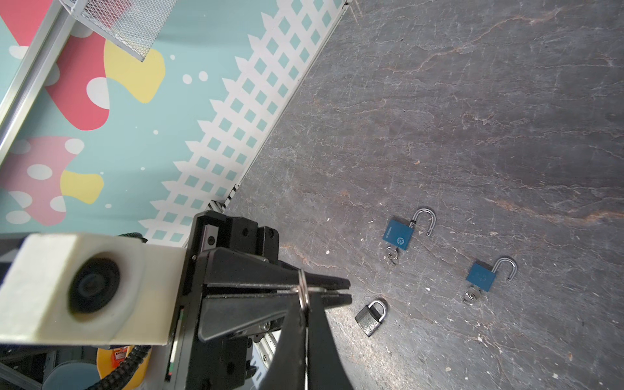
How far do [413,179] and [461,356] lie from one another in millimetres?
234

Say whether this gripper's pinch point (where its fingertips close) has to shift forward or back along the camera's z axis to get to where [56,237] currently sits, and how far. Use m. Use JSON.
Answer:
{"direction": "back", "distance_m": 0.022}

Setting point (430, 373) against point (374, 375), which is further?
point (374, 375)

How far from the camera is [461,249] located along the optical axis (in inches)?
12.20

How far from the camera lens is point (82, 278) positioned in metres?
0.08

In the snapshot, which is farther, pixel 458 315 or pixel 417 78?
pixel 417 78

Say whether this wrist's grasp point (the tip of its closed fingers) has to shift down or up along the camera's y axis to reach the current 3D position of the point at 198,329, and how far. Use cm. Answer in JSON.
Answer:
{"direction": "down", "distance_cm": 2.1}

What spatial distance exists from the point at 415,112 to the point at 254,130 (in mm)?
462

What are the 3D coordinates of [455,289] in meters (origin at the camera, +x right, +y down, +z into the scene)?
(0.205, 0.132, 0.300)

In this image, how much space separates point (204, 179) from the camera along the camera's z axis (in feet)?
2.15

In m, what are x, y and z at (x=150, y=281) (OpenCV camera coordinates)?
(-0.080, 0.046, 0.112)

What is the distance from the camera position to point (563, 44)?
12.26 inches

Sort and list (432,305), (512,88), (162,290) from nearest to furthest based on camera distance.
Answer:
(162,290), (432,305), (512,88)

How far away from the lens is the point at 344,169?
0.46 meters

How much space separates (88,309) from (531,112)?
481mm

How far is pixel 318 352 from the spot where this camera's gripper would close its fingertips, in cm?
3.2

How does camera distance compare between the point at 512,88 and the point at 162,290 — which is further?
the point at 512,88

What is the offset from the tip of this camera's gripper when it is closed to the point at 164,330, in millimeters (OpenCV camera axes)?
(-78, 24, 26)

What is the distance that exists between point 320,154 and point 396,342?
35.2 cm

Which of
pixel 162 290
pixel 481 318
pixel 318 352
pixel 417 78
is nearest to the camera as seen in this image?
pixel 318 352

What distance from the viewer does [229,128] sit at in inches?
24.84

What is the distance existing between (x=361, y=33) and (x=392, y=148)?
31.9 centimetres

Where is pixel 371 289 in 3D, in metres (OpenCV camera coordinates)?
(0.107, 0.158, 0.360)

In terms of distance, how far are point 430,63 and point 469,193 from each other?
0.819 feet

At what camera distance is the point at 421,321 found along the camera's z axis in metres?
0.31

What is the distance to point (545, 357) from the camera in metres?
0.24

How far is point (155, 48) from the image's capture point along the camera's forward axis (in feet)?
1.50
